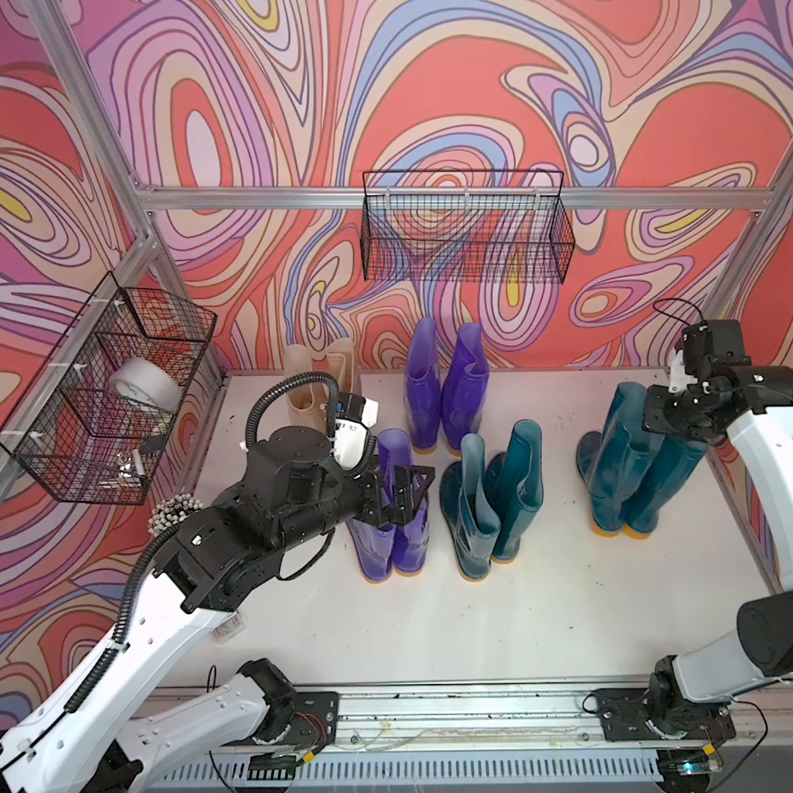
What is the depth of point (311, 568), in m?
0.534
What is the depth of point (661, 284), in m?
1.085
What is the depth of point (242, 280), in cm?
106.8
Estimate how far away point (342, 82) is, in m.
0.793
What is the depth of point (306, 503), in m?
0.453
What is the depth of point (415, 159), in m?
0.882
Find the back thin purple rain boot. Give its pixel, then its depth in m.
(422, 378), 0.854 m
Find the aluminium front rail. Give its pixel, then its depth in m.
(384, 735), 0.742 m
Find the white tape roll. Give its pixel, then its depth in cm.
(145, 381), 75.2 cm
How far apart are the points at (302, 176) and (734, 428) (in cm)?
82.6
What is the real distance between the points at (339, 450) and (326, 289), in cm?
65.6
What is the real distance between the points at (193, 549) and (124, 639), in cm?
8.4
